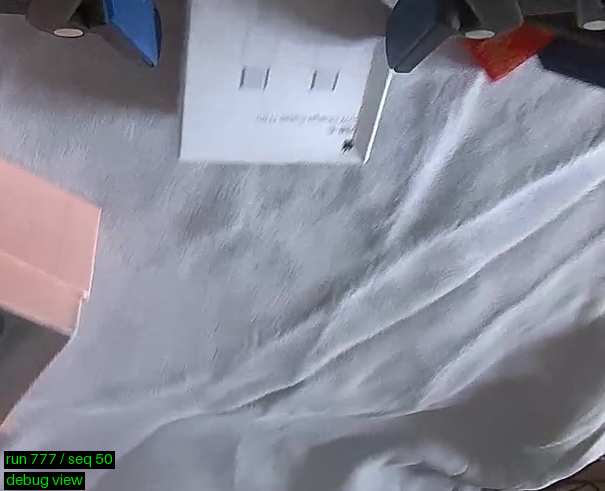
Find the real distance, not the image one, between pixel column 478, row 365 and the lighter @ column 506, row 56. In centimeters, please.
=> 23.9 centimetres.
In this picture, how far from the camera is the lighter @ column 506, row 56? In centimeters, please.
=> 18.1 centimetres.
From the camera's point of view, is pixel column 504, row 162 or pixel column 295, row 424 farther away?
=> Pixel column 295, row 424.
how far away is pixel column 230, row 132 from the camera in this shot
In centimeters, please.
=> 15.1 centimetres.
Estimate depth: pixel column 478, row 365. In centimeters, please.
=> 35.8 centimetres.
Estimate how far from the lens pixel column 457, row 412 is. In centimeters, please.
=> 40.1 centimetres.
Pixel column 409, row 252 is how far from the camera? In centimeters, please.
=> 26.5 centimetres.
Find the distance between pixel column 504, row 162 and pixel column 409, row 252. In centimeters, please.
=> 6.5 centimetres.
